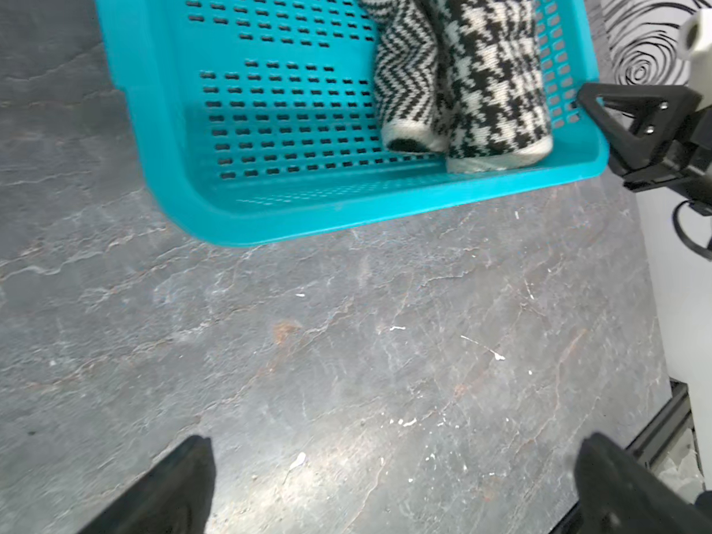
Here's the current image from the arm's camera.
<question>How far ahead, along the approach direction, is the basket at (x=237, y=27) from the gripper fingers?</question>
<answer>approx. 9.3 in</answer>
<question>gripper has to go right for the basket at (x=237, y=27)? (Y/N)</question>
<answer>N</answer>
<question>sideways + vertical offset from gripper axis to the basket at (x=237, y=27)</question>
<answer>left by 4.2 in, then up by 3.3 in</answer>
